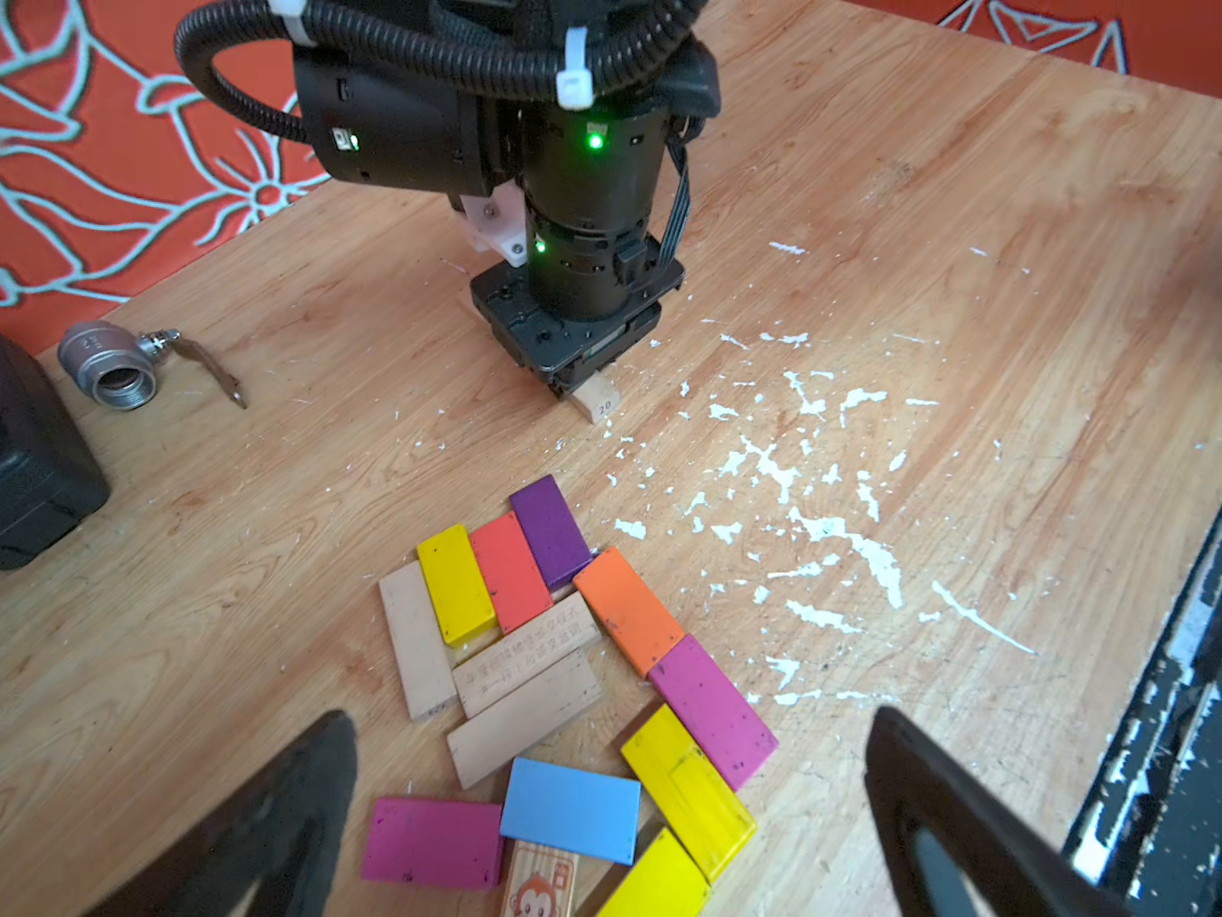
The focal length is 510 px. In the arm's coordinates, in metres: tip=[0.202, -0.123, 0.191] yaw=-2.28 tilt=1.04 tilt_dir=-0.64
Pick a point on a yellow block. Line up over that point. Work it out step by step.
Yellow block: pixel (709, 819)
Where the gripper would land: (649, 770)
Offset right in the picture ~ 0.026 m
Offset up in the picture ~ -0.018 m
Picture right, in the arm's axes = (cos(yaw), sin(yaw)) = (cos(-2.28), sin(-2.28)) = (-0.651, -0.759)
Picture up, in the arm's axes = (-sin(yaw), cos(yaw)) = (0.759, -0.651)
Move = offset right * picture right + offset up * picture up = 0.026 * (-0.651, -0.759) + (-0.018) * (0.759, -0.651) = (-0.031, -0.008) m
New position = tip + move = (0.202, -0.123) + (-0.031, -0.008) = (0.171, -0.131) m
Distance to move = sqrt((-0.031)**2 + (-0.008)**2) = 0.032 m
Lined up already (within 0.02 m)? 0.032 >= 0.02, so no
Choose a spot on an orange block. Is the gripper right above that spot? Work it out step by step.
Orange block: pixel (643, 628)
Where the gripper would land: (649, 770)
Offset right in the picture ~ 0.000 m
Offset up in the picture ~ 0.059 m
Picture right, in the arm's axes = (cos(yaw), sin(yaw)) = (cos(-2.28), sin(-2.28)) = (-0.651, -0.759)
Picture up, in the arm's axes = (-sin(yaw), cos(yaw)) = (0.759, -0.651)
Move = offset right * picture right + offset up * picture up = 0.000 * (-0.651, -0.759) + 0.059 * (0.759, -0.651) = (0.045, -0.038) m
New position = tip + move = (0.202, -0.123) + (0.045, -0.038) = (0.247, -0.161) m
Distance to move = sqrt(0.045**2 + (-0.038)**2) = 0.059 m
Lined up (within 0.02 m)? 0.059 >= 0.02, so no
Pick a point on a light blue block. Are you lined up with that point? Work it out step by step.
Light blue block: pixel (572, 810)
Where the gripper would land: (649, 770)
Offset right in the picture ~ -0.034 m
Offset up in the picture ~ -0.015 m
Picture right, in the arm's axes = (cos(yaw), sin(yaw)) = (cos(-2.28), sin(-2.28)) = (-0.651, -0.759)
Picture up, in the arm's axes = (-sin(yaw), cos(yaw)) = (0.759, -0.651)
Move = offset right * picture right + offset up * picture up = -0.034 * (-0.651, -0.759) + (-0.015) * (0.759, -0.651) = (0.011, 0.036) m
New position = tip + move = (0.202, -0.123) + (0.011, 0.036) = (0.213, -0.087) m
Distance to move = sqrt(0.011**2 + 0.036**2) = 0.038 m
Lined up (within 0.02 m)? 0.038 >= 0.02, so no
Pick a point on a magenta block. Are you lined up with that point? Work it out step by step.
Magenta block: pixel (434, 842)
Where the gripper would land: (649, 770)
Offset right in the picture ~ -0.097 m
Offset up in the picture ~ -0.027 m
Picture right, in the arm's axes = (cos(yaw), sin(yaw)) = (cos(-2.28), sin(-2.28)) = (-0.651, -0.759)
Picture up, in the arm's axes = (-sin(yaw), cos(yaw)) = (0.759, -0.651)
Move = offset right * picture right + offset up * picture up = -0.097 * (-0.651, -0.759) + (-0.027) * (0.759, -0.651) = (0.043, 0.091) m
New position = tip + move = (0.202, -0.123) + (0.043, 0.091) = (0.245, -0.032) m
Distance to move = sqrt(0.043**2 + 0.091**2) = 0.101 m
Lined up (within 0.02 m)? 0.101 >= 0.02, so no
